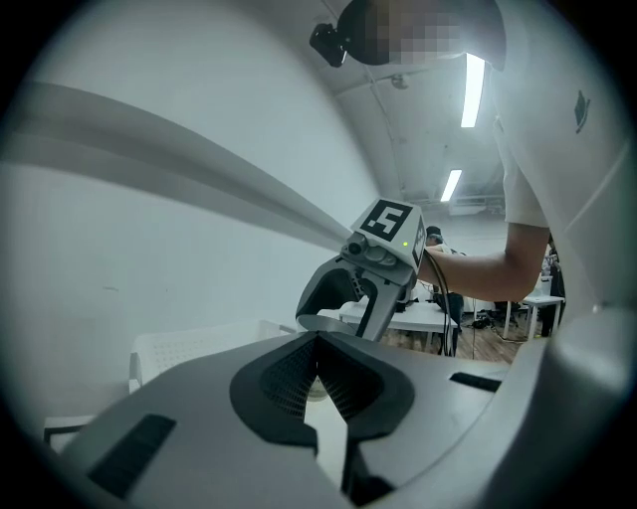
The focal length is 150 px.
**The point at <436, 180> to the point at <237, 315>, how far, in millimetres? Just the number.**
4396

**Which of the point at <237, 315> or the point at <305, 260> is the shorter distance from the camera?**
point at <237, 315>

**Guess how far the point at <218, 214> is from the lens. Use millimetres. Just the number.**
514

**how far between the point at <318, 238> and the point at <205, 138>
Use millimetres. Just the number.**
917

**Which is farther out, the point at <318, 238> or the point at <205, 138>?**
point at <318, 238>

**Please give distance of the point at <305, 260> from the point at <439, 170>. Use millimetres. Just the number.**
3670

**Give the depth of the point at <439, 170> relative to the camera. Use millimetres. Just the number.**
2519

